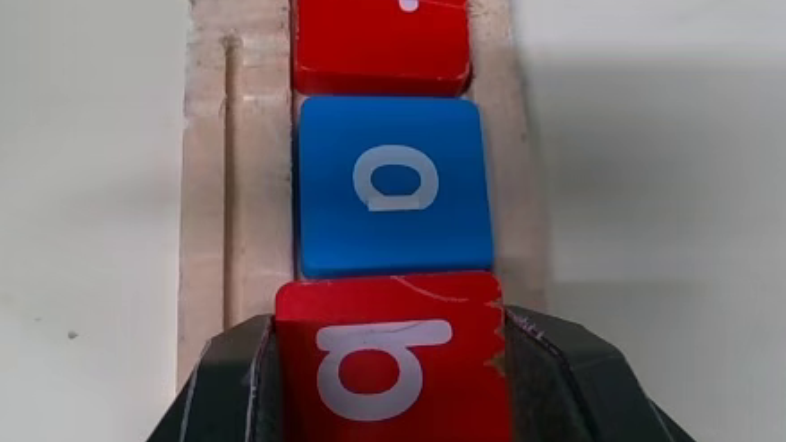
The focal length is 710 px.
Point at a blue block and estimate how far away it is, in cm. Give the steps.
Location: (375, 215)
Edges: (298, 188), (486, 180)
Size in the image = √((486 - 298)² + (188 - 180)²) = 188 px
True size ≈ 3.3 cm
Depth = focal length × true size / size in the image = 710 × 3.3 / 188 = 12.5 cm
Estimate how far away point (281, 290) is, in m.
0.10
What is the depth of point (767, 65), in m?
0.15
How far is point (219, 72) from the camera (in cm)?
13.7
